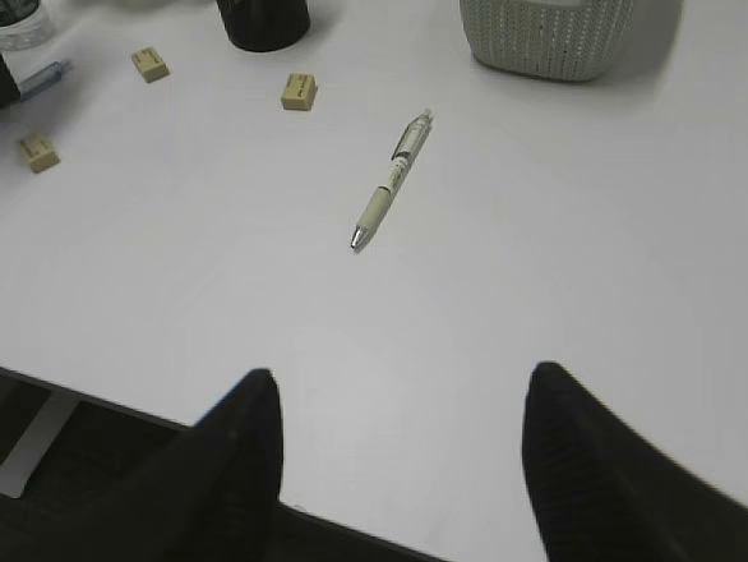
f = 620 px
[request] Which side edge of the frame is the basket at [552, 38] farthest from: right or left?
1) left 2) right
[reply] 1
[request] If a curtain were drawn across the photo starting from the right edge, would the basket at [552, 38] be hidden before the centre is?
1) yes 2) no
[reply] 1
